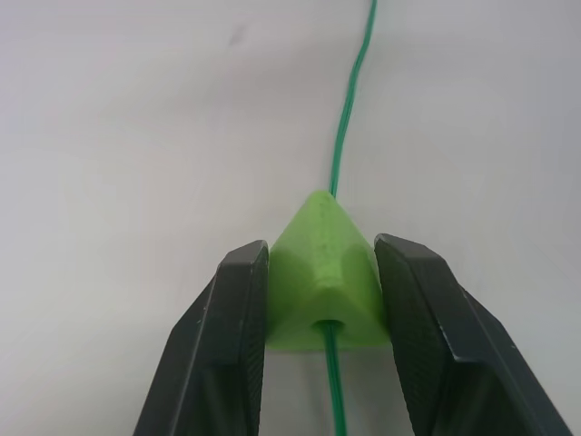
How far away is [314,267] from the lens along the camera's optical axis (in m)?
0.08

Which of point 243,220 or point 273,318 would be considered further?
point 243,220

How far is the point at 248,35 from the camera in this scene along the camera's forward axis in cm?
16.4

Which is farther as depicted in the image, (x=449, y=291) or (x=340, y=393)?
(x=340, y=393)

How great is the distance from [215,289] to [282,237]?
32mm

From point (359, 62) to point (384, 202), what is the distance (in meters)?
0.07

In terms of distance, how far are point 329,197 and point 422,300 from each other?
43 mm

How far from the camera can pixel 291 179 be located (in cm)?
12.3

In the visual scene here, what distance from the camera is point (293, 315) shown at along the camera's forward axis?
3.16 inches

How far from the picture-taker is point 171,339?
0.208ft

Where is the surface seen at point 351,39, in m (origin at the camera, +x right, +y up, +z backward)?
(0.026, 0.075, -0.151)

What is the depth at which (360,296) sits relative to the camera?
0.256ft

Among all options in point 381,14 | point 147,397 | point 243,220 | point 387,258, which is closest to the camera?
point 147,397

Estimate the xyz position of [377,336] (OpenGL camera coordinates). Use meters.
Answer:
(0.021, -0.028, -0.085)

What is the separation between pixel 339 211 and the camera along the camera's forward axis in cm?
9.6

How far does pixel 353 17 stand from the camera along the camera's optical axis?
0.514ft

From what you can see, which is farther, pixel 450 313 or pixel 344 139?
pixel 344 139

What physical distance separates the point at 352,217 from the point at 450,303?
5.4 centimetres

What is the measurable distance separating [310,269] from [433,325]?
0.03 metres

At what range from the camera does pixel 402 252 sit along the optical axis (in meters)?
0.08

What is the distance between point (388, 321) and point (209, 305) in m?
0.04

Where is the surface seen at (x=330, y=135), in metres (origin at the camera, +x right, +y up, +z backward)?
(0.015, 0.029, -0.129)

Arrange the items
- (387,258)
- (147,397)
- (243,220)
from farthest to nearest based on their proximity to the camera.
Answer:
(243,220) → (387,258) → (147,397)
